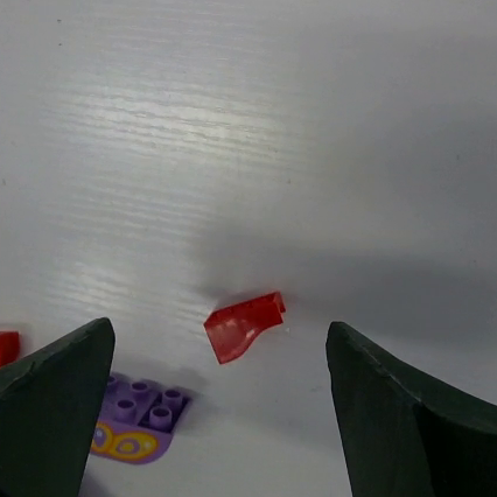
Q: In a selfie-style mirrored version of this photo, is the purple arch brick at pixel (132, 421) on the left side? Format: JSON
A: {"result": "no"}
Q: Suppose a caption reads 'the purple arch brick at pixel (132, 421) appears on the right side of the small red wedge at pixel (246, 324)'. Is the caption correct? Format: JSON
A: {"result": "no"}
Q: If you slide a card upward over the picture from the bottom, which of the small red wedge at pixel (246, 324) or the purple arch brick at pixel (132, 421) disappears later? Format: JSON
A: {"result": "the small red wedge"}
